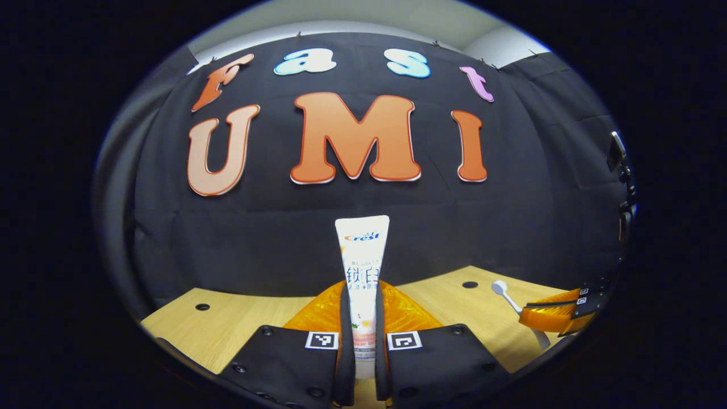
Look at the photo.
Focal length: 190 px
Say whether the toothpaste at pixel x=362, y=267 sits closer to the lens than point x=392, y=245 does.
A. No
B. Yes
B.
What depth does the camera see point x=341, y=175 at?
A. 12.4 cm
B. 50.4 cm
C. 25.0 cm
B.
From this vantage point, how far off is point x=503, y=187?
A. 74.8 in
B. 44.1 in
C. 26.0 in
C.
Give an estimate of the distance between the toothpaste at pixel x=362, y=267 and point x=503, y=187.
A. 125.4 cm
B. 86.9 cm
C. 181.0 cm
B.
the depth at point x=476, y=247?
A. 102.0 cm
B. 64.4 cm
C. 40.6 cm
B.
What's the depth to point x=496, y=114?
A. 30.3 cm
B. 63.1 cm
B.
